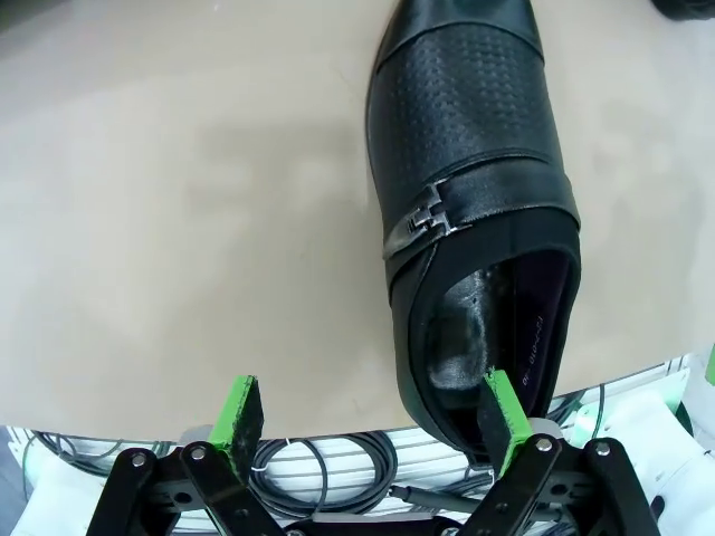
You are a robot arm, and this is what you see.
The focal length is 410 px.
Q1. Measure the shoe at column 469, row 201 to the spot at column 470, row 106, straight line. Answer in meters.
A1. 0.044 m

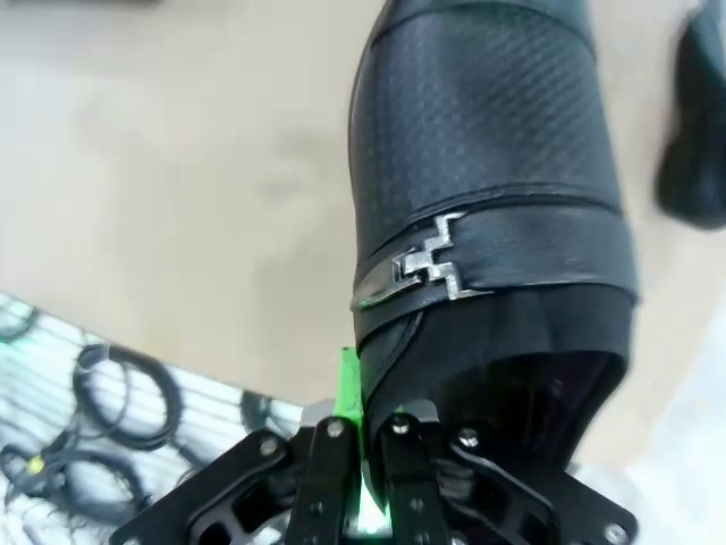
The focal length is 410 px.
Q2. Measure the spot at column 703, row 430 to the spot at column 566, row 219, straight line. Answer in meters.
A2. 1.479 m

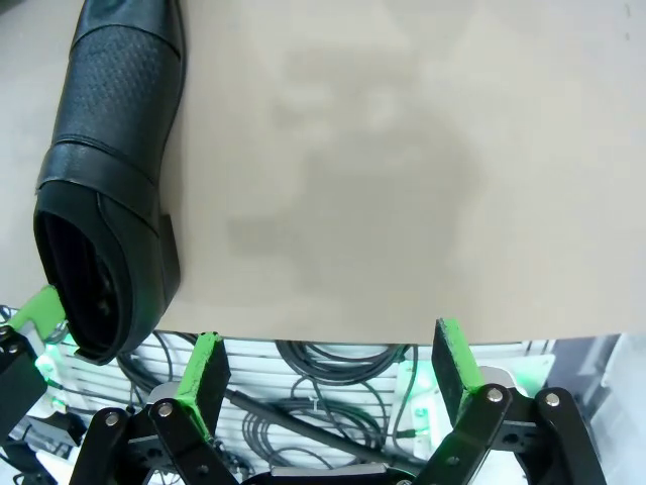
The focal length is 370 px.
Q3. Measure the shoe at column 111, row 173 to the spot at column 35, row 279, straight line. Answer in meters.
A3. 0.236 m

